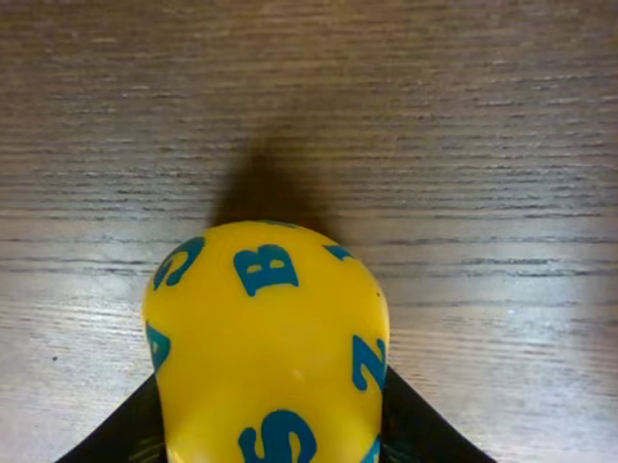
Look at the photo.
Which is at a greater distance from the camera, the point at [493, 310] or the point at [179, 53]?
point at [493, 310]
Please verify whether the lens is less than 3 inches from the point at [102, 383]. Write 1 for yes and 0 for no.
0
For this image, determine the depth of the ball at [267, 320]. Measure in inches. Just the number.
2.8
